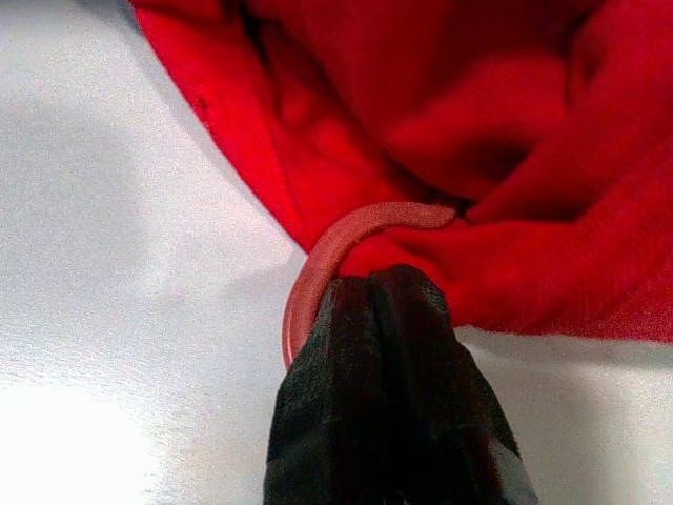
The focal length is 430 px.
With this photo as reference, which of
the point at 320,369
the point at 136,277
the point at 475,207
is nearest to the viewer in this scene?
the point at 320,369

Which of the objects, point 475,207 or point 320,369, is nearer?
point 320,369

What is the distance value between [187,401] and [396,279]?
68 mm

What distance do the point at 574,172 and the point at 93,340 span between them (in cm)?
12.2

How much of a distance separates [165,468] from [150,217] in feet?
0.230

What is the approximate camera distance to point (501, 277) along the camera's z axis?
0.283 feet

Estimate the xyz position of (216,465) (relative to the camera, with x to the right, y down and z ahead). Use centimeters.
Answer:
(-3.0, 5.5, 10.5)

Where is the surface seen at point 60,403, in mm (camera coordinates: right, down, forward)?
(-71, 41, 107)

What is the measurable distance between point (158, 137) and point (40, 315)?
0.208 feet

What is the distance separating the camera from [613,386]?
11.4 cm

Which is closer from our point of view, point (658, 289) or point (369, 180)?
point (658, 289)

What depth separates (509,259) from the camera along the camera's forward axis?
8.5cm

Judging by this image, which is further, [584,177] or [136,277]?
[136,277]

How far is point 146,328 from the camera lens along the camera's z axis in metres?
0.116

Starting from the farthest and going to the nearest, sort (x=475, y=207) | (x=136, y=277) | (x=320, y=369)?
(x=136, y=277) → (x=475, y=207) → (x=320, y=369)

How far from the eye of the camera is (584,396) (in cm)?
11.2

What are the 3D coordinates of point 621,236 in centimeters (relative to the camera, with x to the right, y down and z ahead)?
(4.8, -0.2, 7.0)

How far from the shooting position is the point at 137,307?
11.8cm

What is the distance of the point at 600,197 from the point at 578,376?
0.062m

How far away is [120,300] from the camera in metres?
0.118

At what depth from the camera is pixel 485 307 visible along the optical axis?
3.51 inches

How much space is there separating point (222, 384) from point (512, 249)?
0.262 feet

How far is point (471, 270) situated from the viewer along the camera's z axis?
3.66 inches
